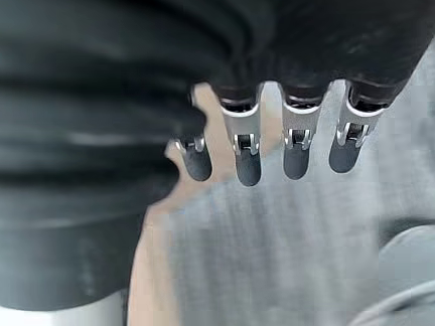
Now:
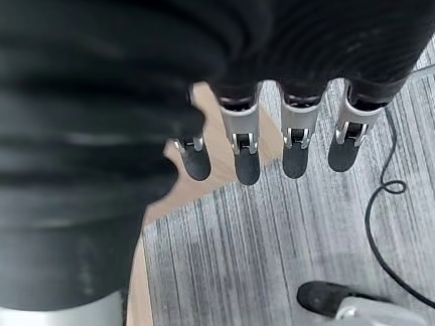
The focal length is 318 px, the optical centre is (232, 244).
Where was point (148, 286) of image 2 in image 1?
[166, 271]
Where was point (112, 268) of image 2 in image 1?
on the gripper
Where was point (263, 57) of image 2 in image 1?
on the gripper
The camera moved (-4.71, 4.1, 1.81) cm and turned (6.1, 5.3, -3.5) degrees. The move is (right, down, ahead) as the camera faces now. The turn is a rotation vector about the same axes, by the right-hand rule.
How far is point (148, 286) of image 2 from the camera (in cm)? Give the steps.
In image 1: (166, 271)
Lens distortion: small
Without the rotation = (166, 271) rotated by (-6.1, -5.3, 3.5) degrees = (131, 301)
Disparity in x = 131 - 148 = -17 px
Pixels from centre = 131 - 232 = -101 px
Depth = (focal length * move right - pixels from centre * move ahead) / disparity = (318 * (-4.71) - (-101) * 1.81) / (-17) = (-1497.78 - (-182.81)) / (-17) = -1314.97 / (-17) = 77.4 cm
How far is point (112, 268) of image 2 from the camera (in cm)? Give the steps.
In image 1: it moves with the camera, so can't triangulate
Depth ≈ 6.7 cm
